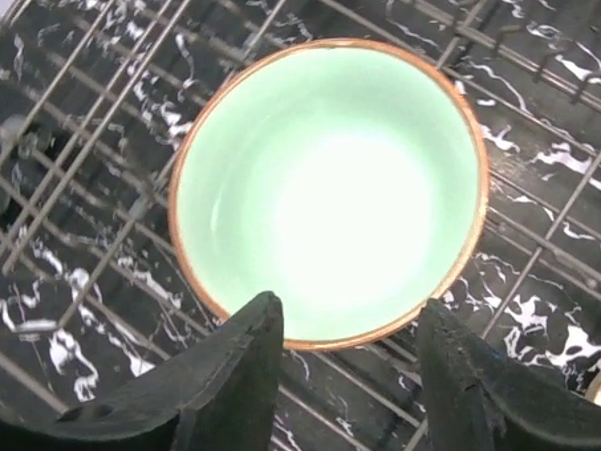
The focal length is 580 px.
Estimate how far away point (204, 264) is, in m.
0.217
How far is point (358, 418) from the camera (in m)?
0.359
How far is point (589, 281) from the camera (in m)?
0.353
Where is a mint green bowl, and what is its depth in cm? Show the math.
Pixel: (331, 194)
Edge pixels: (192, 131), (470, 253)
Apparent span = sqrt((470 - 192)^2 + (253 - 131)^2) = 304 px
True span: about 11.9 cm
Depth = focal length * true span / apparent span = 580 * 11.9 / 304 = 22.7 cm
